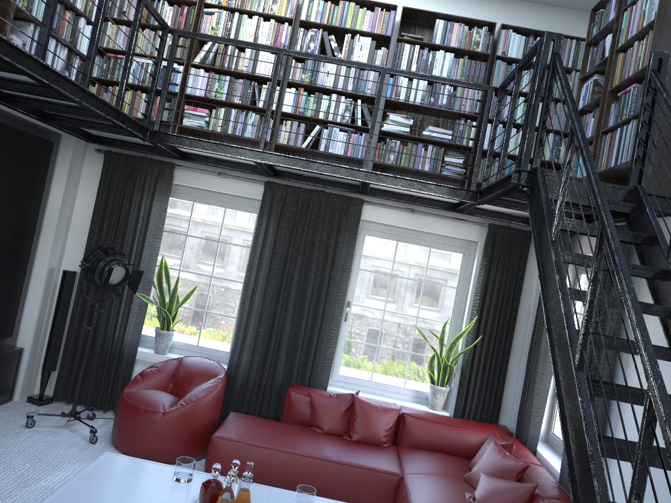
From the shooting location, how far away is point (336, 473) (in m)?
4.26

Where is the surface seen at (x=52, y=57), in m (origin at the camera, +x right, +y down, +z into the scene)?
(-2.07, -1.24, 4.24)

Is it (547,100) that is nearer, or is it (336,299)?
(547,100)

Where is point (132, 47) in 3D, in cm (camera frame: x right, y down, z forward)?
(-141, -125, 403)

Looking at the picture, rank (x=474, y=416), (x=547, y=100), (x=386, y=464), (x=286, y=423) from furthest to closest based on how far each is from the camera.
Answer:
(x=474, y=416), (x=286, y=423), (x=386, y=464), (x=547, y=100)

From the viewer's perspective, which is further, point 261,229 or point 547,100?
point 261,229

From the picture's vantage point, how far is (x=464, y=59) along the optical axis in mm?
5215

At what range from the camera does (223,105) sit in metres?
5.40

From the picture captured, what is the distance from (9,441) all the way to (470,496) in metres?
3.36

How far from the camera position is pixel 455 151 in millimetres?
5436

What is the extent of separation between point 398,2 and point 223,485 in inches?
174

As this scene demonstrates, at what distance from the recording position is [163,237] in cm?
564

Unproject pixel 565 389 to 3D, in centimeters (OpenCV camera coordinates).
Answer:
(92, 64, 232)

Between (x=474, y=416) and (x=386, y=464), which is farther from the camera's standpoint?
(x=474, y=416)

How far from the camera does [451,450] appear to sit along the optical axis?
4.87 meters

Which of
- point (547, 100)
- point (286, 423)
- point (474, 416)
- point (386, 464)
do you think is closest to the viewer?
point (547, 100)

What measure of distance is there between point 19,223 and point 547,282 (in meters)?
4.26

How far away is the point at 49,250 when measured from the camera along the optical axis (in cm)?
527

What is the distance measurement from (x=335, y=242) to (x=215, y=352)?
1570mm

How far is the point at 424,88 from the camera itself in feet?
17.1

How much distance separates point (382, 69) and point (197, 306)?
2818mm

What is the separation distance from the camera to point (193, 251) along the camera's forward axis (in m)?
5.62

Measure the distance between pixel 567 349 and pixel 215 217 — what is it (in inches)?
155
